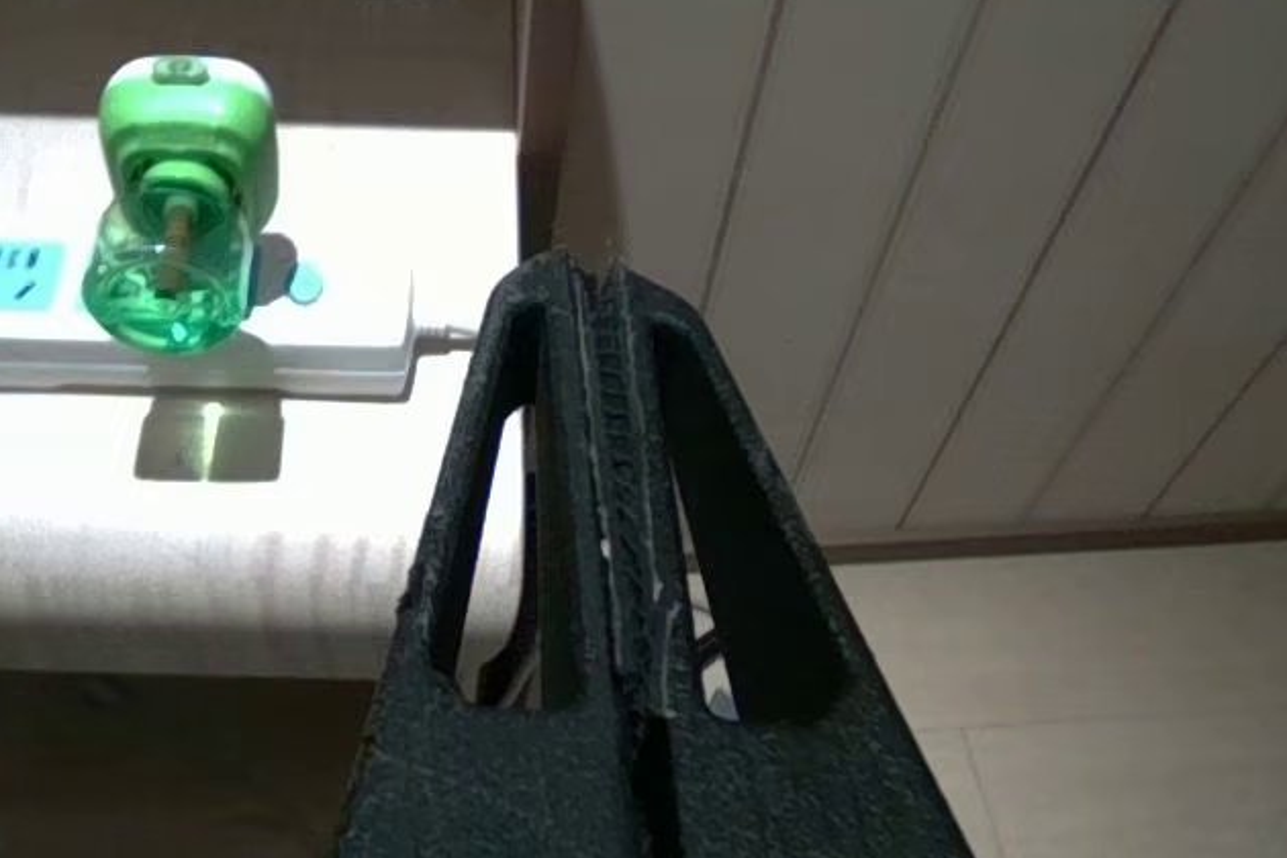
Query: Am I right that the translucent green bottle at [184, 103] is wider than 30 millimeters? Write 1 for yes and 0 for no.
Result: 1
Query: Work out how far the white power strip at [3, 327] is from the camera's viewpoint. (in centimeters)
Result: approximately 41.8 centimeters
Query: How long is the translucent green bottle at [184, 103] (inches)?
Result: approximately 3.3 inches
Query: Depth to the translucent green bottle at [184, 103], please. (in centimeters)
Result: approximately 37.1 centimeters
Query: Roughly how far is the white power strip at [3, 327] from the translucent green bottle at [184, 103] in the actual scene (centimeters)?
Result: approximately 10.3 centimeters
